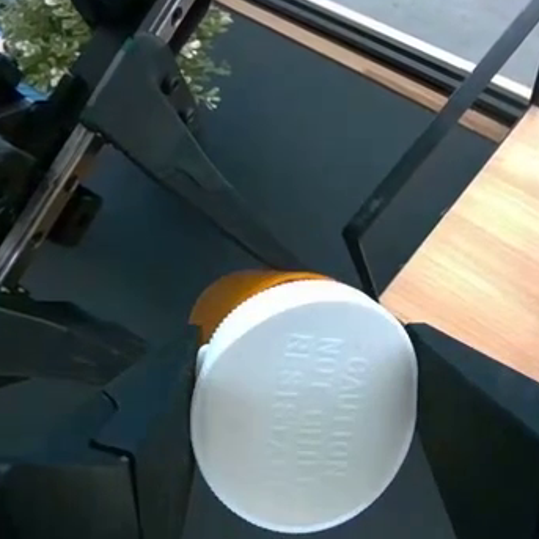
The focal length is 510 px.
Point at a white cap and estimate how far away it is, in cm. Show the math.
Location: (304, 406)
Edges: (191, 400), (417, 404)
Apparent span = sqrt((417 - 191)**2 + (404 - 400)**2) = 226 px
Physical span ~ 4.1 cm
Distance = focal length * physical span / apparent span = 510 * 4.1 / 226 = 9.3 cm
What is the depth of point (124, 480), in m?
0.060
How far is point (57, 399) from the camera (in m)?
0.472
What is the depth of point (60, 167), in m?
0.151
